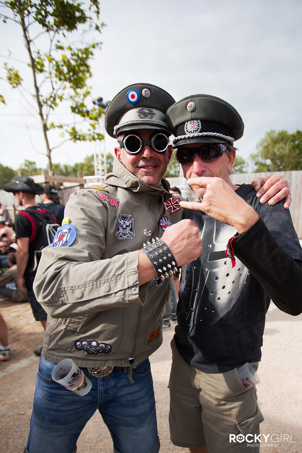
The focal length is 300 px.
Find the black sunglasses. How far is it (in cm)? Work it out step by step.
Location: (139, 143)
Edges: (119, 144), (168, 142)
Apparent size = sqrt((168 - 119)^2 + (144 - 142)^2) = 49 px
True size ≈ 18.1 cm
Distance from the camera = focal length * true size / apparent size = 300 * 18.1 / 49 = 110.8 cm
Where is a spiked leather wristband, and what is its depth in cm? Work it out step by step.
Location: (160, 258)
Edges: (148, 240), (171, 275)
Apparent size = sqrt((171 - 148)^2 + (275 - 240)^2) = 42 px
True size ≈ 11.0 cm
Distance from the camera = focal length * true size / apparent size = 300 * 11.0 / 42 = 78.6 cm
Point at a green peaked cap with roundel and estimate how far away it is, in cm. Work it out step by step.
Location: (137, 109)
Edges: (105, 120), (172, 97)
Apparent size = sqrt((172 - 105)^2 + (120 - 97)^2) = 71 px
True size ≈ 26.4 cm
Distance from the camera = focal length * true size / apparent size = 300 * 26.4 / 71 = 111.5 cm
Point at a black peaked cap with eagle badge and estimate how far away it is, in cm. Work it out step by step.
Location: (204, 120)
Edges: (165, 117), (243, 124)
Apparent size = sqrt((243 - 165)^2 + (124 - 117)^2) = 78 px
True size ≈ 27.2 cm
Distance from the camera = focal length * true size / apparent size = 300 * 27.2 / 78 = 104.6 cm
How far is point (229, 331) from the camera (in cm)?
103.0
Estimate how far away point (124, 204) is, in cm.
105.3
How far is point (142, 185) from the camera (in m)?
1.075
